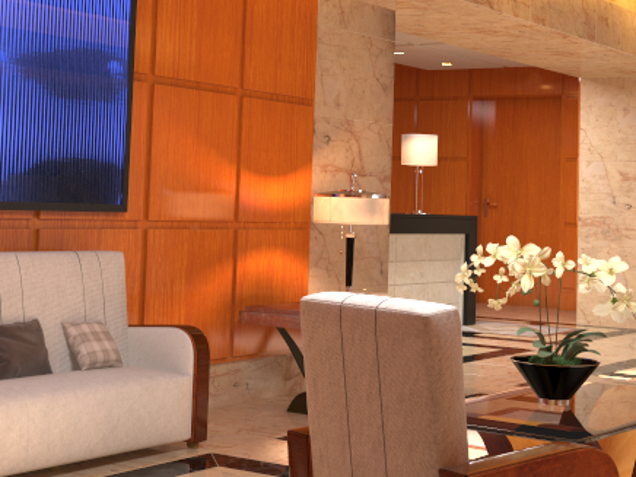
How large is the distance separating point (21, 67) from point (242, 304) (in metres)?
2.26

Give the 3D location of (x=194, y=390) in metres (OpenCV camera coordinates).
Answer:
(-0.59, 0.72, 6.36)

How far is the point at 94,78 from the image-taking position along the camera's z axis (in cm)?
665

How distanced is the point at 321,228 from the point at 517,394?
144 inches

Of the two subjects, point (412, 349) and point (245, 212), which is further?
point (245, 212)

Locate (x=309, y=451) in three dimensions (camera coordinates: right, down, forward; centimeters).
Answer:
(-2, 58, 364)

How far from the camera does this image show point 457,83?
55.2ft

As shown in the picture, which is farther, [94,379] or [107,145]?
[107,145]

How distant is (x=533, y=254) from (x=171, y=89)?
303 centimetres

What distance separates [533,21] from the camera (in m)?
10.4

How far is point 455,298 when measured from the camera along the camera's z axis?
1354cm

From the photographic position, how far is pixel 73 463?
6.02m

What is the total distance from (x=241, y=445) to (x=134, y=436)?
2.38 ft

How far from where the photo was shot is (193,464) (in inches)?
239

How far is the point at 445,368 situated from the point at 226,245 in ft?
15.1

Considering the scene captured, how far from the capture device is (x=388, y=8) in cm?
920

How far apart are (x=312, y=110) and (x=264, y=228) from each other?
89cm

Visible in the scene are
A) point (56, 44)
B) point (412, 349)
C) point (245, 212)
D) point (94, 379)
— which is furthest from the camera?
point (245, 212)

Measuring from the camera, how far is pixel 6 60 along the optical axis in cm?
616

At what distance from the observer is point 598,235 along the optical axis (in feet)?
47.1

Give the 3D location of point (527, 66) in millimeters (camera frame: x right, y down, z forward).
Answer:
(2496, -2049, 15240)

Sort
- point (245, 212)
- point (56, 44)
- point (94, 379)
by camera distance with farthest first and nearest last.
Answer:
point (245, 212), point (56, 44), point (94, 379)
